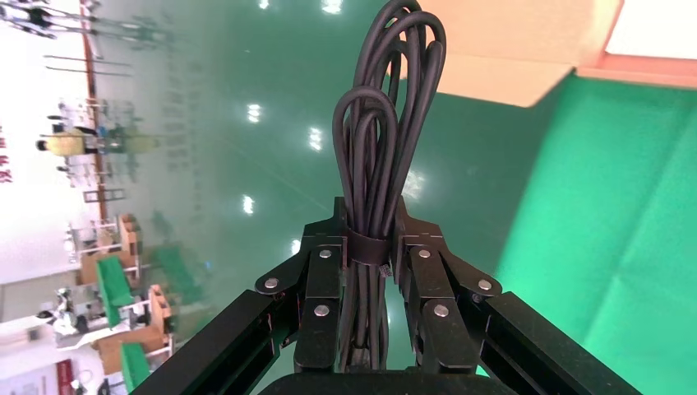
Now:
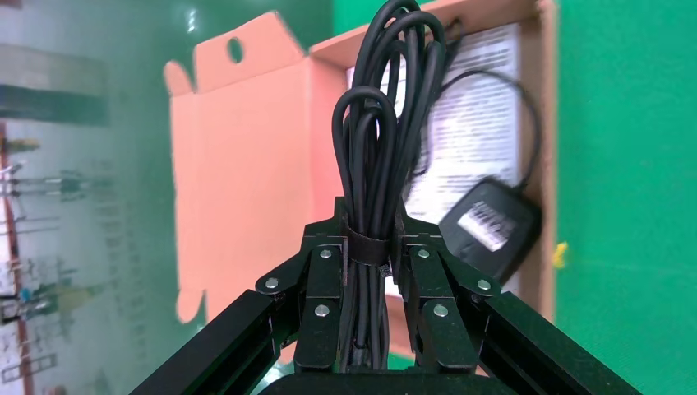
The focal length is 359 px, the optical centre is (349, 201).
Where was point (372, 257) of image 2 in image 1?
moved
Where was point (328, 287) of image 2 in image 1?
on the gripper
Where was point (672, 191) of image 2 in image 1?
out of view
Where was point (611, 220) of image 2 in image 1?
out of view
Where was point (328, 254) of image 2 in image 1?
on the gripper
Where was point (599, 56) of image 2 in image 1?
out of view
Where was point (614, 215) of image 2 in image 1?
out of view
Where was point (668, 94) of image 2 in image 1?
out of view
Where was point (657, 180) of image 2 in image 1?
out of view
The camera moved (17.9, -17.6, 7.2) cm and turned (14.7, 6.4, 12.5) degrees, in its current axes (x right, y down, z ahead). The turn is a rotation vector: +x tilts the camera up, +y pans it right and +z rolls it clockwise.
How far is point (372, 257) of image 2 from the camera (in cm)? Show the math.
In image 1: it moved, so can't triangulate
Estimated depth ≈ 14.3 cm
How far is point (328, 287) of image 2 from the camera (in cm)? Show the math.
In image 1: it moves with the camera, so can't triangulate
Estimated depth ≈ 10.4 cm
